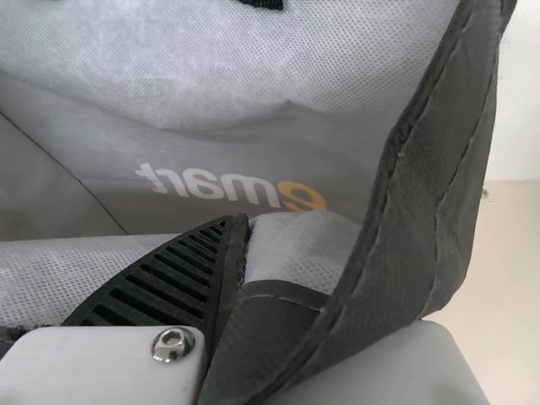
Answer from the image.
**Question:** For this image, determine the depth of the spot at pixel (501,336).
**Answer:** I'd estimate 0.386 meters.

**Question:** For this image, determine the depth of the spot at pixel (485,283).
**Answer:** I'd estimate 0.417 meters.

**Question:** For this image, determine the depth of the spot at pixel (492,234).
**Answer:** I'd estimate 0.445 meters.

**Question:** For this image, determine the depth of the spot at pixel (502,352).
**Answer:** I'd estimate 0.379 meters.

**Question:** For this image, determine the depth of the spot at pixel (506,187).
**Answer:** I'd estimate 0.475 meters.

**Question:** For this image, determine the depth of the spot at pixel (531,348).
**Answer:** I'd estimate 0.376 meters.

